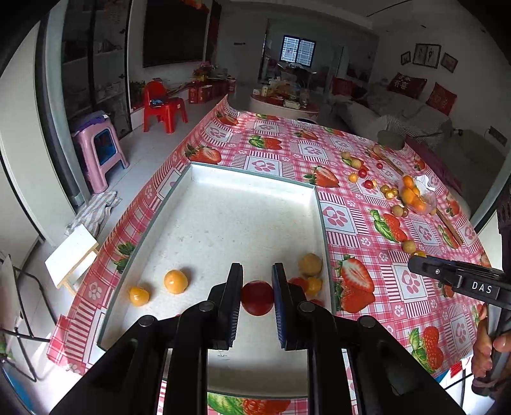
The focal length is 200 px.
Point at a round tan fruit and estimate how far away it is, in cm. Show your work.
Location: (311, 264)
Endpoints: (298, 264), (322, 264)
Span in pixels = 322 - 298 = 24 px
Physical span ≈ 2.8 cm
Distance from the camera = focal length · physical span / span in pixels = 200 · 2.8 / 24 = 23.3 cm
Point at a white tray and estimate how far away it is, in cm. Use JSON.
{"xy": [220, 216], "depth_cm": 27.0}
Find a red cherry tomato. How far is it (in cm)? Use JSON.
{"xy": [256, 293], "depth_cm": 10.9}
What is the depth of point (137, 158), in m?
1.33
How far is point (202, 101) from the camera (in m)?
2.63
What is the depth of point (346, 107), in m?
2.31
